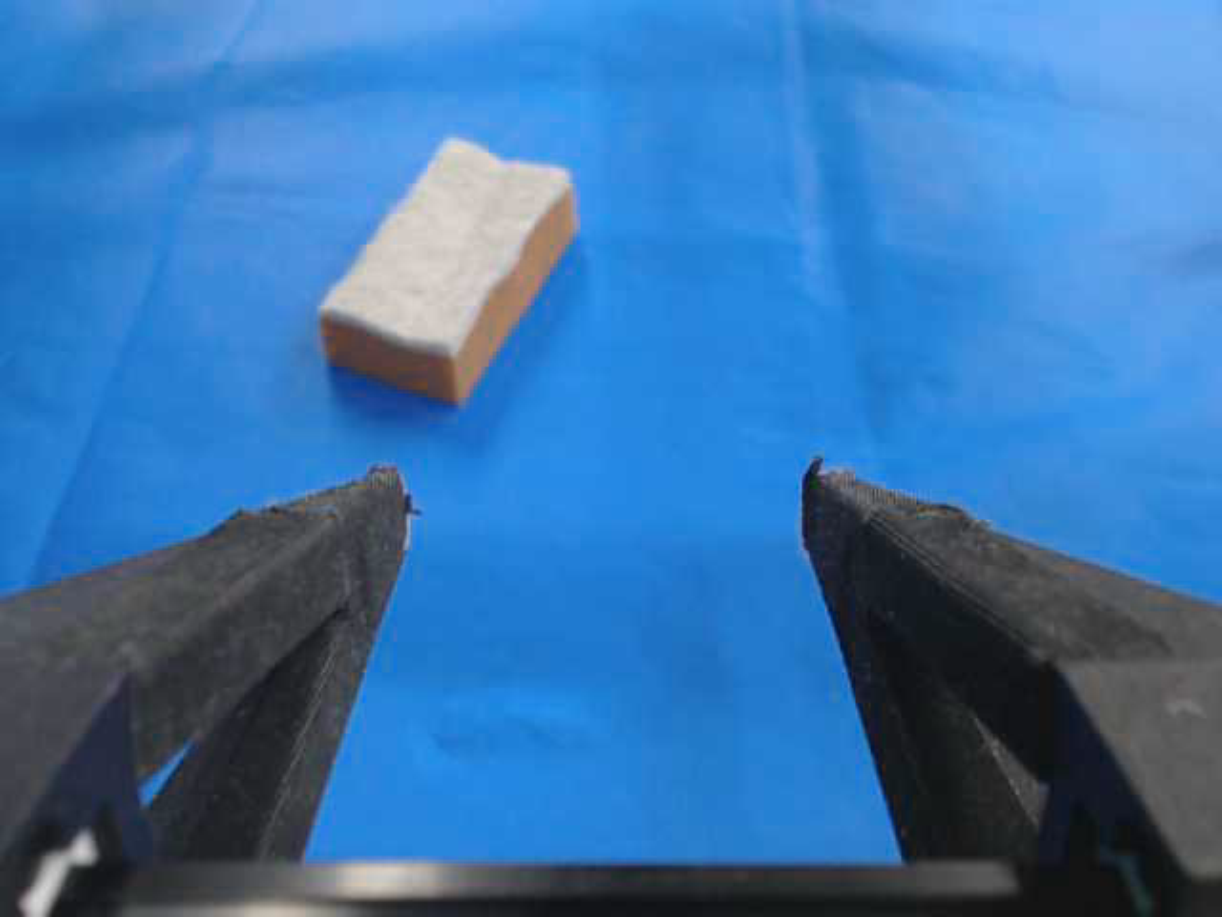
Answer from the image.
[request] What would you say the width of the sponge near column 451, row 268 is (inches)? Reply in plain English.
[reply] The sponge near column 451, row 268 is approximately 2.4 in in width.
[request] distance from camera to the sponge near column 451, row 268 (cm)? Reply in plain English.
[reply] The estimated depth of the sponge near column 451, row 268 from the camera is 44.0 cm.
